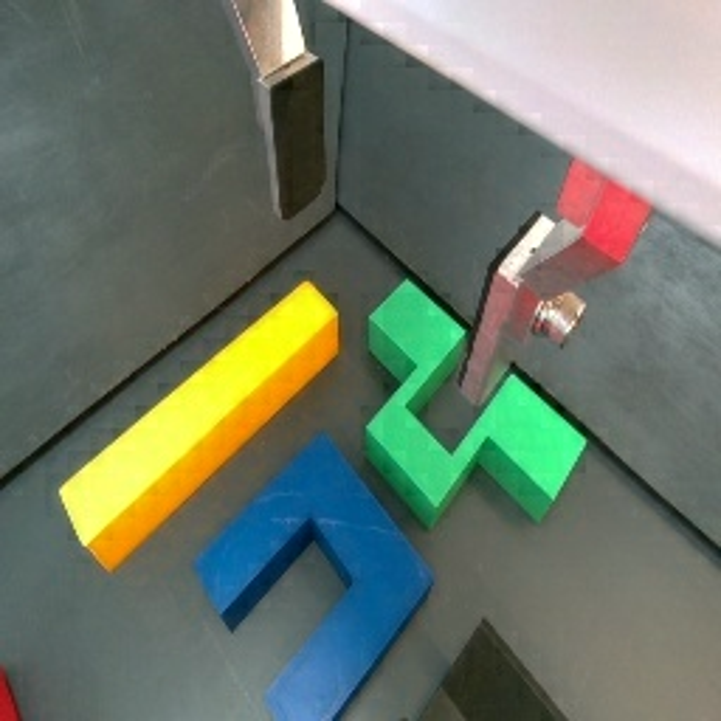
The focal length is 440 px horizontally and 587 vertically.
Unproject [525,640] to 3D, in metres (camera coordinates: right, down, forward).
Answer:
(0.104, 0.125, 0.264)

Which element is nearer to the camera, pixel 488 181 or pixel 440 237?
pixel 488 181

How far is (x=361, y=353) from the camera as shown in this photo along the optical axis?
362mm

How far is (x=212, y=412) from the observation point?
293mm

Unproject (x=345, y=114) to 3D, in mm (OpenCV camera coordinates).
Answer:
(-7, -184, 432)

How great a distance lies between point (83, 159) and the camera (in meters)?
0.319

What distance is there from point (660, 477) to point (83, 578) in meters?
0.387

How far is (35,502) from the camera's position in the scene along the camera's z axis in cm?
30.2

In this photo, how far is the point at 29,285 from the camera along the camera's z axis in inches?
12.02

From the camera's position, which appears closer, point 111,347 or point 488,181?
point 111,347

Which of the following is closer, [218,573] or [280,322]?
[218,573]

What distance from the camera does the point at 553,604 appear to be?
0.274 metres

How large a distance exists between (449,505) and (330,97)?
30.5 centimetres

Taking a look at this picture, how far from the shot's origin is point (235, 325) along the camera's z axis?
0.376 meters

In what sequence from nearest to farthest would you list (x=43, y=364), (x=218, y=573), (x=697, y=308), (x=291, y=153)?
(x=291, y=153), (x=218, y=573), (x=697, y=308), (x=43, y=364)

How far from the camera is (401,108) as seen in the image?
40.1 cm

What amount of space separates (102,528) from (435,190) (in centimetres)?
31.5

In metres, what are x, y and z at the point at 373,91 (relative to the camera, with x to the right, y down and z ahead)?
(0.020, -0.194, 0.418)

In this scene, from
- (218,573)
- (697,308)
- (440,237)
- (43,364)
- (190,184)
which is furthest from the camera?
(440,237)

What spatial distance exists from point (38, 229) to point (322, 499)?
24.5cm

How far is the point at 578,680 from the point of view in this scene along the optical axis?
10.01 inches

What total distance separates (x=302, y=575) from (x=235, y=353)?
124 millimetres

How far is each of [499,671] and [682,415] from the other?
0.185 m
